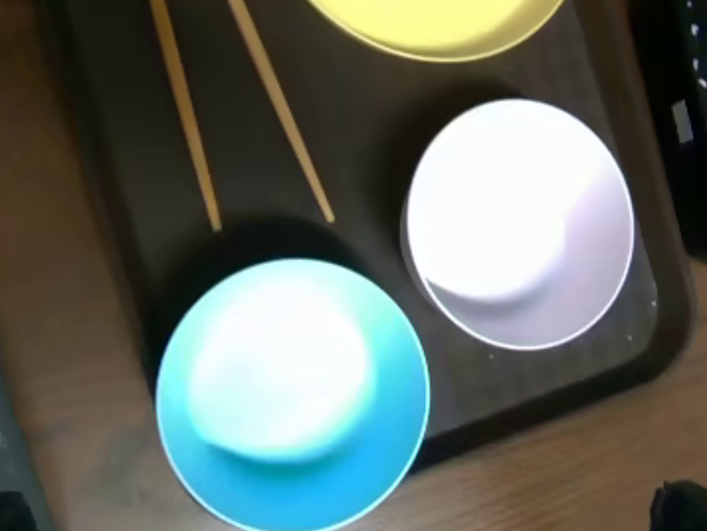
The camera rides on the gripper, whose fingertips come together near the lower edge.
The lateral move that lines the hand up with the thin wooden chopstick at (262, 64) is 0.037 m left.
In this image, the light blue bowl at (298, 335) sits on the gripper's left.
Depth-wise, along the approach, the thin wooden chopstick at (262, 64) lies in front of the fingers by 0.274 m.
